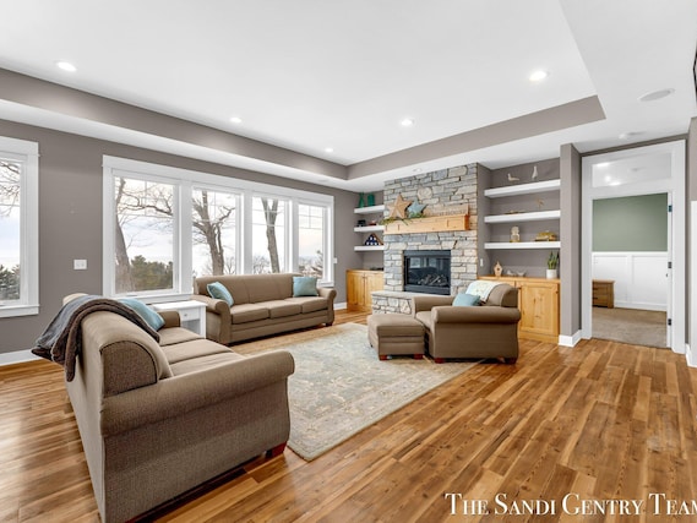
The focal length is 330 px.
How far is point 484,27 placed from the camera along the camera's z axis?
253 centimetres

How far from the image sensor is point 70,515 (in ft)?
4.81

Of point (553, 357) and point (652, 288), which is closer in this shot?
point (553, 357)

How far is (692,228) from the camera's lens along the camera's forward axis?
3735 millimetres

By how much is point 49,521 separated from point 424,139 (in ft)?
17.4

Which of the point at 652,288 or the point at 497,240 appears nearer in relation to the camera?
the point at 497,240

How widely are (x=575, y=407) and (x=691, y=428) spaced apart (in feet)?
2.08

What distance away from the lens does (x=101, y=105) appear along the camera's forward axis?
3.50 meters

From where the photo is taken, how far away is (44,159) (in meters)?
3.61

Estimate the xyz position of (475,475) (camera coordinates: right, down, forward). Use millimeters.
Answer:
(679, 1153, 1827)

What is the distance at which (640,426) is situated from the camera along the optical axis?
238cm

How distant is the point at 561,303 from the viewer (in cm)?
453

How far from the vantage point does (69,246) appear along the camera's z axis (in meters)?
3.79

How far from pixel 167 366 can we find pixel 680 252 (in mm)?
5328

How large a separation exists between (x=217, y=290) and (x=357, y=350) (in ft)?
6.84

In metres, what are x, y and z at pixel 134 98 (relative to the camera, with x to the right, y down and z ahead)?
(-2.38, -1.80, 3.57)

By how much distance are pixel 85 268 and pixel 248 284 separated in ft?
6.85

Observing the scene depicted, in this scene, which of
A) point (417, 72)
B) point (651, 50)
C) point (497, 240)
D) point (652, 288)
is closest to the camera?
point (651, 50)

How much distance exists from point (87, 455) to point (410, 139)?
4.96m

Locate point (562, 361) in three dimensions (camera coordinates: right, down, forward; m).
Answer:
(2.35, 1.11, 3.79)

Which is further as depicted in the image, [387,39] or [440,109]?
[440,109]

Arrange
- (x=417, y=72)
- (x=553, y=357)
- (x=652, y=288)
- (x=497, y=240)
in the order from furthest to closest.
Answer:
(x=652, y=288) → (x=497, y=240) → (x=553, y=357) → (x=417, y=72)

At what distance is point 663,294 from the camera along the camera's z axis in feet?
22.8
